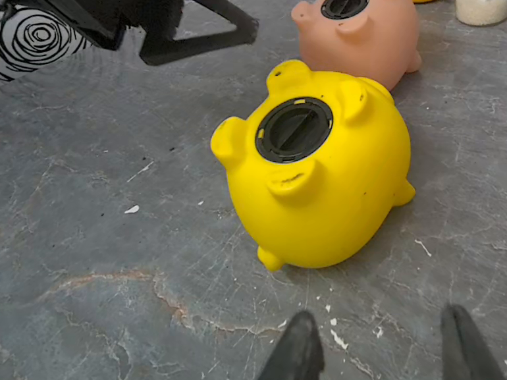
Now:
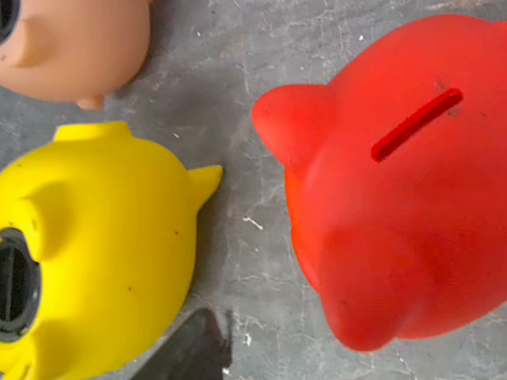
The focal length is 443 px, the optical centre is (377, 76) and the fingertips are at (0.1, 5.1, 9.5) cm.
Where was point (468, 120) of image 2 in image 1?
out of view
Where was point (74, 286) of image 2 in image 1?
[345, 155]
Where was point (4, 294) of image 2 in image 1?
[281, 134]
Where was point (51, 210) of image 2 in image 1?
[366, 98]
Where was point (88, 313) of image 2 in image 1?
[340, 181]
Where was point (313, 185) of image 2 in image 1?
out of view
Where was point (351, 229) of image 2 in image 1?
out of view
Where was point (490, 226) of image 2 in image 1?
out of view
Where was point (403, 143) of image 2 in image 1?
out of view
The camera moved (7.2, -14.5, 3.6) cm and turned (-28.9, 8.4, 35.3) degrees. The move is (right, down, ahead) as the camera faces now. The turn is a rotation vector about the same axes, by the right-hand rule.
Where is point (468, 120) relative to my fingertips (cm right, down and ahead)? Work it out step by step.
Same point in image 1: out of view, so can't triangulate
Depth by eye ≈ 13.1 cm
Right of the camera = (x - centre x) · depth / focal length = (468 - 377) · 13.1 / 443 = 2.7 cm
Down from the camera = (y - centre y) · depth / focal length = (120 - 76) · 13.1 / 443 = 1.3 cm
Offset = (right, down, depth) - fingertips = (2.7, 1.3, 13.1) - (0.1, 5.1, 9.5) = (2.6, -3.8, 3.6) cm
Between the fingers? no
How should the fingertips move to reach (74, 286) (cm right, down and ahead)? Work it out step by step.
Same point in image 1: (345, 155)
Lens distortion: small
Without the rotation = (345, 155) rotated by (28.9, -8.4, -35.3) degrees = (264, -35)
Parallax in y = -35 - 286 = -321 px
Pixels from centre = -35 - 76 = -111 px
Depth = (focal length · move down - pixels from centre · move ahead) / parallax = (443 · (-14.5) - (-111) · 3.6) / (-321) = (-6423.5 - (-399.6)) / (-321) = -6023.9 / (-321) = 18.8 cm
Right of the camera ≈ -12.9 cm
Down from the camera ≈ 8.3 cm
Offset = (right, down, depth) - fingertips = (-12.9, 8.3, 18.8) - (0.1, 5.1, 9.5) = (-13.0, 3.2, 9.3) cm
Between the fingers? no
